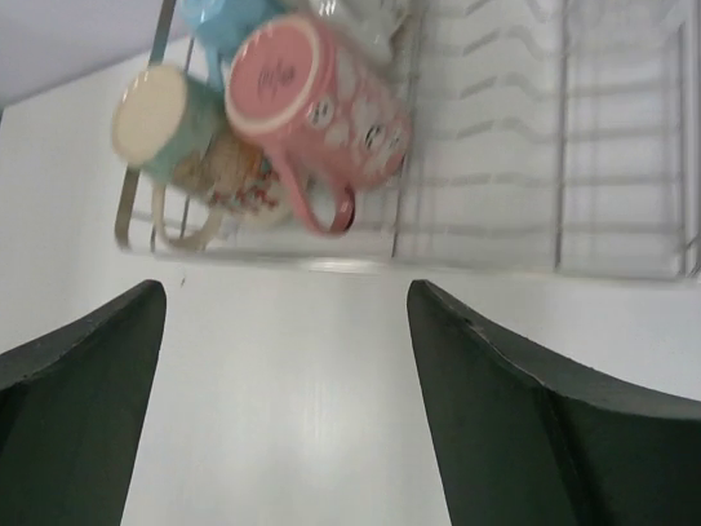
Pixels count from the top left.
The gripper backs away from the dish rack near <560, 100> by moving to the left.
In the image, the sideways direction away from the light blue cup for the gripper is right.
If the robot picked up the dish rack near <560, 100>, it would carry it to the pink mug by moving it to the left in the frame.
Vertical direction in the photo, the light blue cup to the pink mug: down.
